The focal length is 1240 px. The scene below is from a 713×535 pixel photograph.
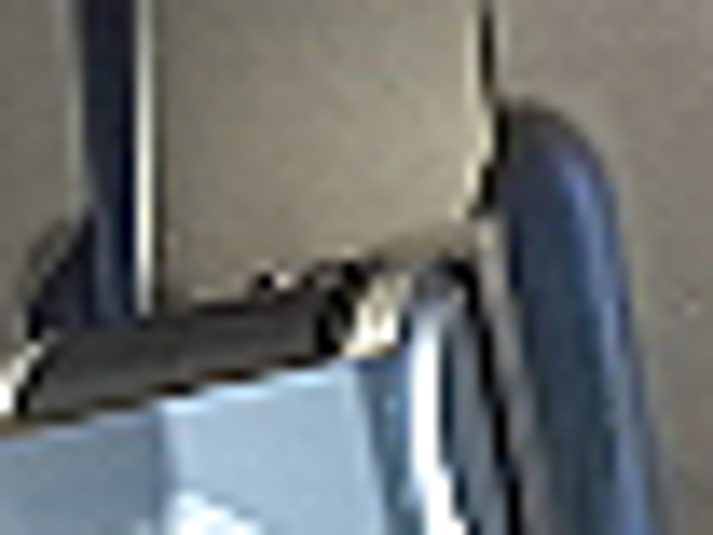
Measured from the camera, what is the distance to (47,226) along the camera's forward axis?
560 millimetres

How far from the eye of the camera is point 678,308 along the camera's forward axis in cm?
40.6

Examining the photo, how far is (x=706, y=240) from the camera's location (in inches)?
15.96

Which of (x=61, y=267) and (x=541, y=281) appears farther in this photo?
(x=61, y=267)

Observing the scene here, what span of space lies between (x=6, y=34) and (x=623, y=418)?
0.342 m

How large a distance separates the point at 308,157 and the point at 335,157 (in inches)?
0.57

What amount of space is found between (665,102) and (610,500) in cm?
13.7

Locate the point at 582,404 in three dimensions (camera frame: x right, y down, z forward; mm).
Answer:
(75, 46, 405)

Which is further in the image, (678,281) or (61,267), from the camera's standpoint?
(61,267)

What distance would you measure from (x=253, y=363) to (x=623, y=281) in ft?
0.415

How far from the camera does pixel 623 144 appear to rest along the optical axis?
1.389ft

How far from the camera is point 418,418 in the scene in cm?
37.2

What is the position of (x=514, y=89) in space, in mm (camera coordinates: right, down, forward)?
(58, -65, 448)

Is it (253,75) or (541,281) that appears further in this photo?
(253,75)

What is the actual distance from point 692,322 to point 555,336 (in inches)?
1.81

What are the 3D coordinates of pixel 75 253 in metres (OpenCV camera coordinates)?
(-0.119, -0.006, 0.552)

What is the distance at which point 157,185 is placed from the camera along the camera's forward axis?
22.57 inches

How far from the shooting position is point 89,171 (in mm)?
558

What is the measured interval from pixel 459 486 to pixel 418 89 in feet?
0.632

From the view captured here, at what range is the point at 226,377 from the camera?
0.401m

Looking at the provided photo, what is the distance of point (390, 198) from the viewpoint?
1.663ft
